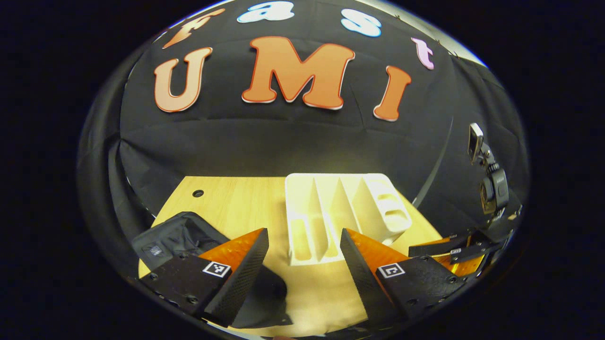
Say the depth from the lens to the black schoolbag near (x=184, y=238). About 31.5cm.
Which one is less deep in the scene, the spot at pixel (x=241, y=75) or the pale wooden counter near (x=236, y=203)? The spot at pixel (x=241, y=75) sits closer.
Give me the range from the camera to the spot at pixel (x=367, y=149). About 67.1cm from the camera.
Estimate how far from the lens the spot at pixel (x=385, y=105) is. It's roughly 50.5cm from the lens.
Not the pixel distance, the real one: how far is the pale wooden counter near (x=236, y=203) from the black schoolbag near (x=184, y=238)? That's roughly 27.6cm.
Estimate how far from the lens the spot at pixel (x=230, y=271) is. I'd estimate 6.7cm.
